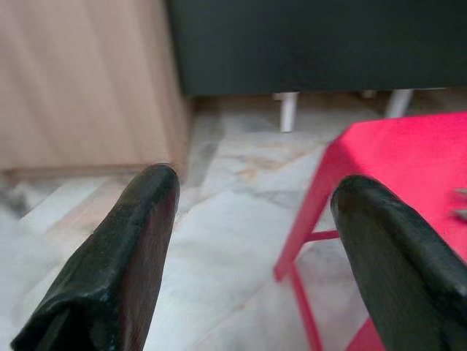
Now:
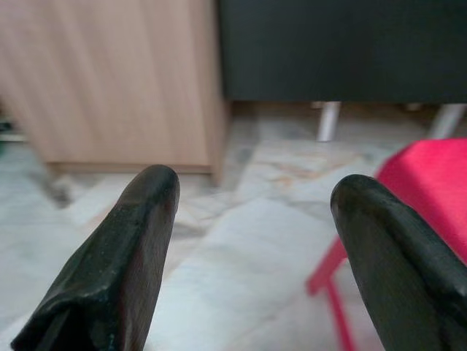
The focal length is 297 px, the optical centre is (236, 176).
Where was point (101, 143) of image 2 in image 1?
[57, 147]
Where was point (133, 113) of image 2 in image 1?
[88, 114]
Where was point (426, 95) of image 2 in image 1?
[376, 82]
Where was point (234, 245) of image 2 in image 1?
[201, 239]
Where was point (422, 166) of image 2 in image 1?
[359, 145]
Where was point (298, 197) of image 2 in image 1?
[263, 188]
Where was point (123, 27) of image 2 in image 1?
[68, 24]
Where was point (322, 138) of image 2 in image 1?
[284, 129]
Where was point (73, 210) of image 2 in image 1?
[32, 217]
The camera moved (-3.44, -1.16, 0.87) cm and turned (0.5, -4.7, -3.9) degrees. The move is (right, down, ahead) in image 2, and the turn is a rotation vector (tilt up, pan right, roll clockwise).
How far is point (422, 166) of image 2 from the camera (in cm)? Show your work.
Match in image 1: (359, 145)
Lens distortion: small
With the camera's turn undone = (359, 145) rotated by (-0.5, 4.7, 3.9) degrees = (390, 156)
Disparity in x = 390 - 422 = -32 px
Pixels from centre = 390 - 236 = 154 px
Depth = (focal length × move right - pixels from centre × move ahead) / disparity = (297 × (-3.44) - 154 × 0.87) / (-32) = (-1021.68 - 133.98) / (-32) = -1155.66 / (-32) = 36.1 cm
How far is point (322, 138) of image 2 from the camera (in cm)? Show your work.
Match in image 1: (284, 129)
Lens distortion: small
With the camera's turn undone = (284, 129) rotated by (-0.5, 4.7, 3.9) degrees = (312, 135)
Disparity in x = 312 - 322 = -10 px
Pixels from centre = 312 - 236 = 76 px
Depth = (focal length × move right - pixels from centre × move ahead) / disparity = (297 × (-3.44) - 76 × 0.87) / (-10) = (-1021.68 - 66.12) / (-10) = -1087.8 / (-10) = 108.8 cm
